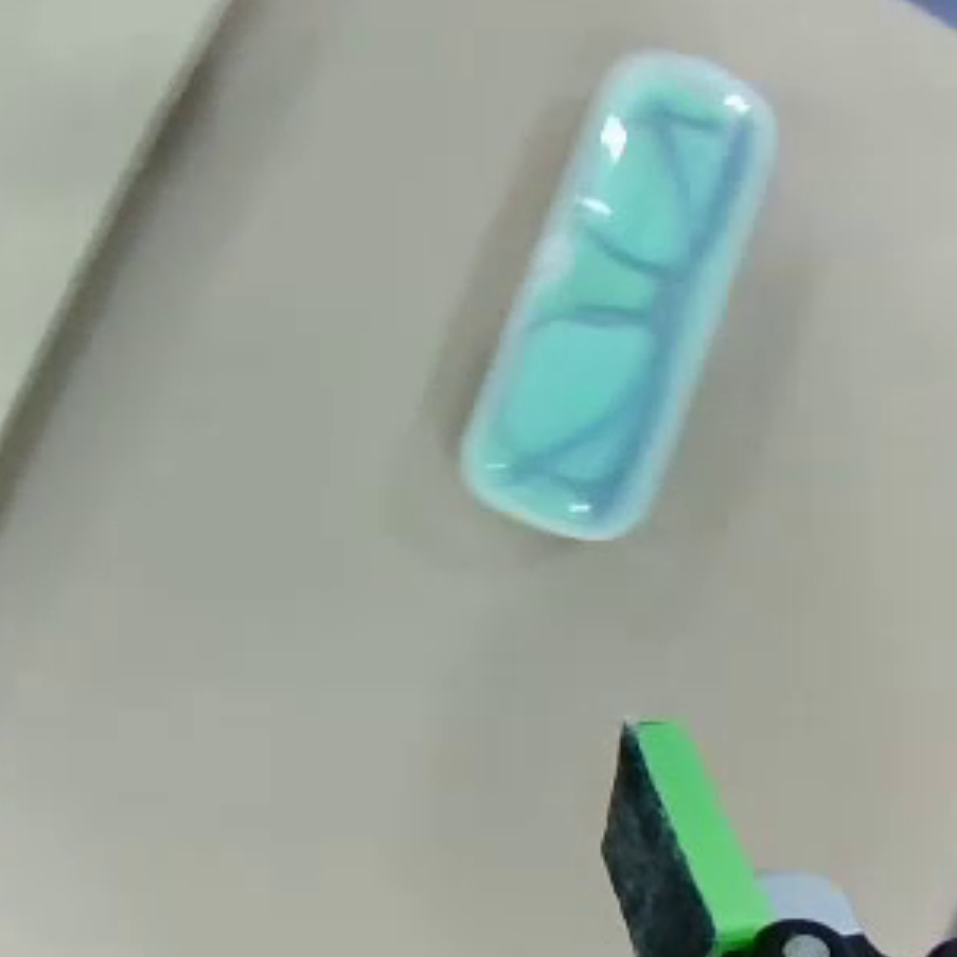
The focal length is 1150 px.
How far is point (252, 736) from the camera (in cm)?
35.6
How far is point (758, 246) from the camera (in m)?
0.372
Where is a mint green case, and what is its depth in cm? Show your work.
Pixel: (618, 335)
Opposite edges: (531, 260), (712, 329)
Apparent size = √((712 - 531)² + (329 - 260)²) = 194 px
Real size ≈ 6.2 cm
Distance from the camera = focal length × real size / apparent size = 1150 × 6.2 / 194 = 36.8 cm
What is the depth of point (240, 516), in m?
0.359
